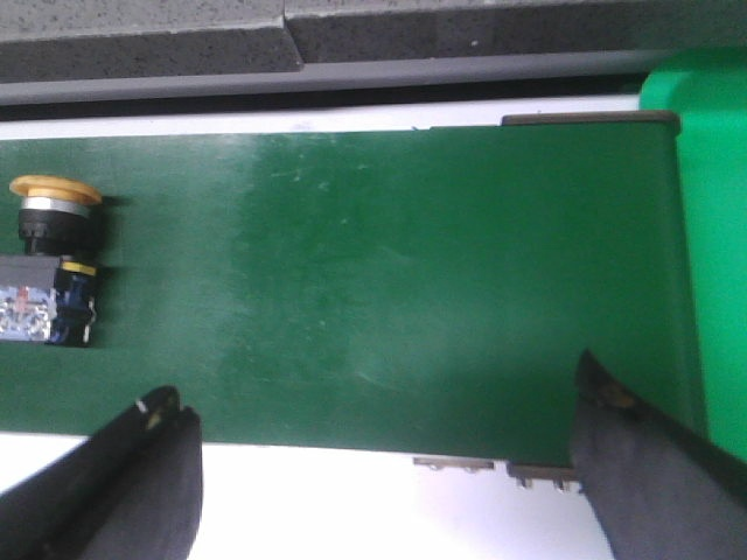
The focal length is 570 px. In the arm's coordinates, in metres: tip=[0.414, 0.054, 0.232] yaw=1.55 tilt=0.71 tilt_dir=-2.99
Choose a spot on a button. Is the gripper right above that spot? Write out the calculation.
Button: at (49, 263)
Where the gripper would land: (431, 447)
Gap right in the picture ≈ -0.160 m
Gap up in the picture ≈ 0.079 m
Picture right, in the arm's axes = (cos(yaw), sin(yaw)) = (cos(1.55), sin(1.55)) = (0.021, 1.000)
Picture up, in the arm's axes = (-sin(yaw), cos(yaw)) = (-1.000, 0.021)
Move = gap right * picture right + gap up * picture up = -0.160 * (0.021, 1.000) + 0.079 * (-1.000, 0.021) = (-0.082, -0.158) m
New position = tip + move = (0.414, 0.054) + (-0.082, -0.158) = (0.332, -0.104) m
Length of the move = sqrt((-0.082)^2 + (-0.158)^2) = 0.178 m
Lined up (within 0.02 m)? 0.178 >= 0.02, so no
